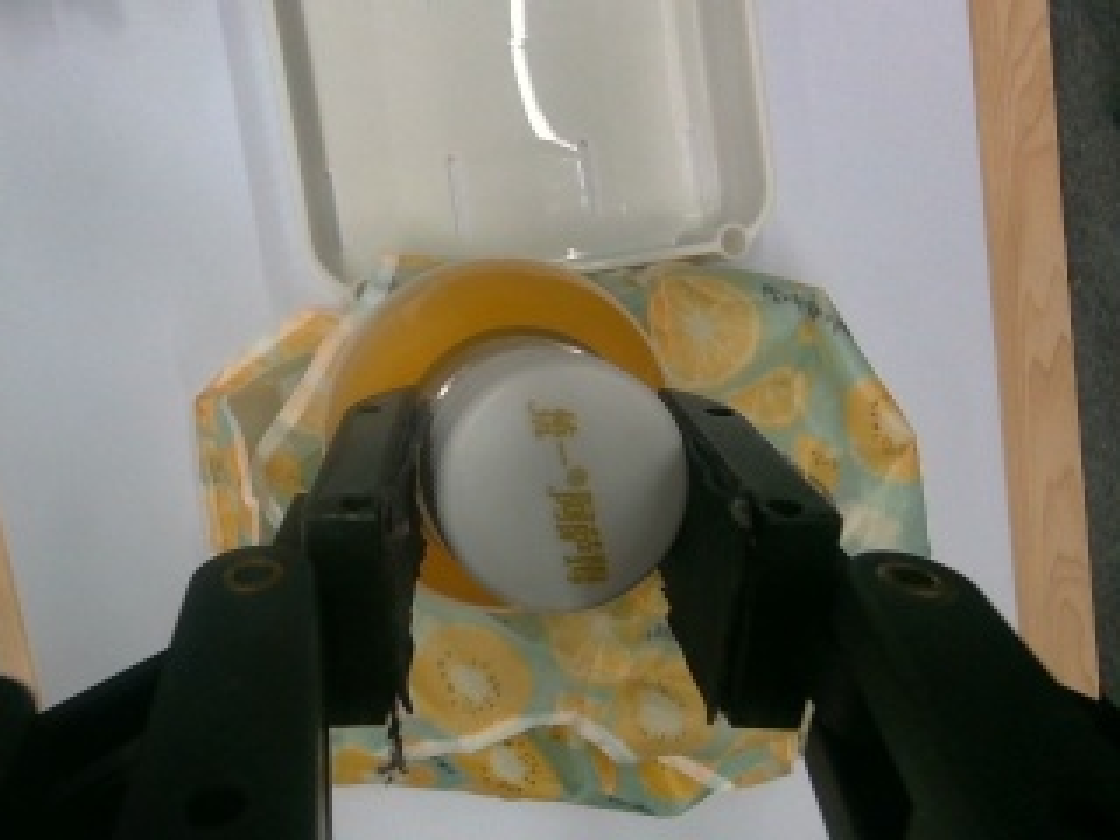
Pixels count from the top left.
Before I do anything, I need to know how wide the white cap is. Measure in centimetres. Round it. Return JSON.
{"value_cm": 3}
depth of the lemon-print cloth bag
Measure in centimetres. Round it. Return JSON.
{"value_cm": 29}
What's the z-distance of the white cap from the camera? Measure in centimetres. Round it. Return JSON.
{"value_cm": 9}
